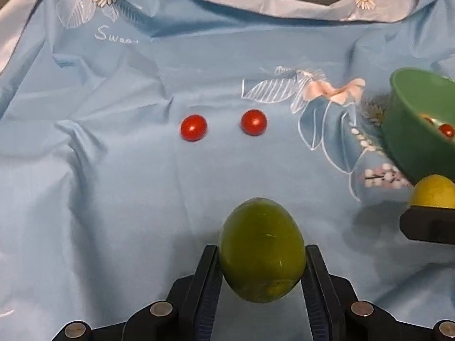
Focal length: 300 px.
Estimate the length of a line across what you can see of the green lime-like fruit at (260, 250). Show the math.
Actual size ≈ 3.2 cm
Opposite edges: (221, 270), (300, 231)
Apparent size = √((300 - 221)² + (270 - 231)²) = 88 px
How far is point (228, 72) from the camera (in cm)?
39.7
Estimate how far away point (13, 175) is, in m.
0.198
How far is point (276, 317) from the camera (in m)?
0.185
